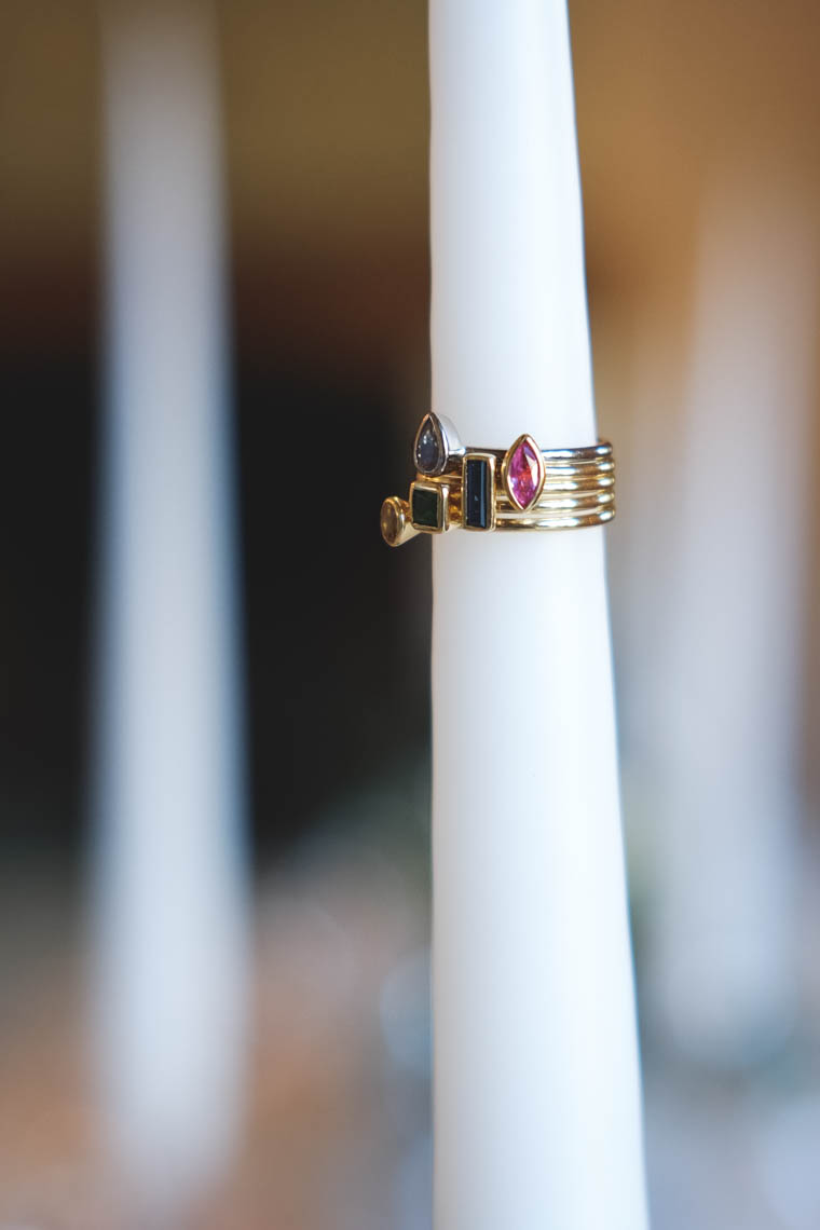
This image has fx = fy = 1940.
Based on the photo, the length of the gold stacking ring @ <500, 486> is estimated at 2.5 centimetres.
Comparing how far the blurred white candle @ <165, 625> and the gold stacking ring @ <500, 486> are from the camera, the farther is the blurred white candle.
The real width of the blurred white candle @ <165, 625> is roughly 1.9 centimetres.
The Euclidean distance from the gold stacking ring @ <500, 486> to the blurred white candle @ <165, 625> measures 9.5 centimetres.
